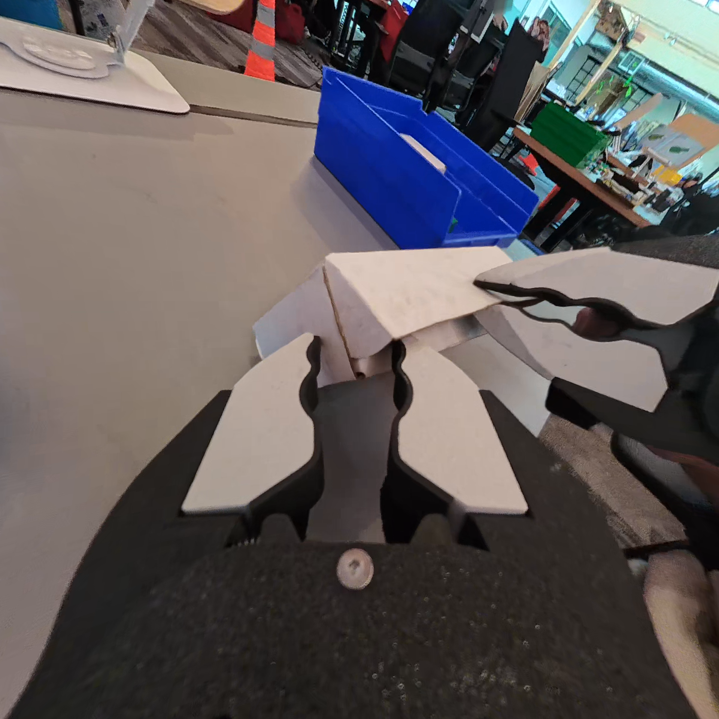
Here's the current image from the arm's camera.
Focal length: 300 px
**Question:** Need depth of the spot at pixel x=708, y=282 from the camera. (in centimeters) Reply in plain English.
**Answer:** The estimated depth of the spot at pixel x=708, y=282 from the camera is 12.4 cm.

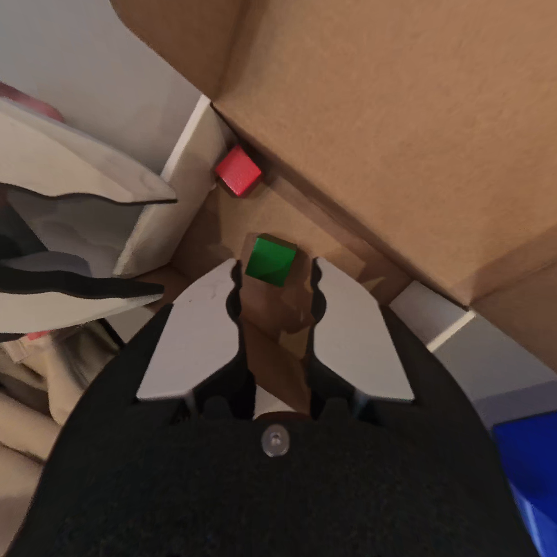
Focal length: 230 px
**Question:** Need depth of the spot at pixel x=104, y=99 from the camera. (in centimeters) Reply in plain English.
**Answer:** The estimated depth of the spot at pixel x=104, y=99 from the camera is 15.0 cm.

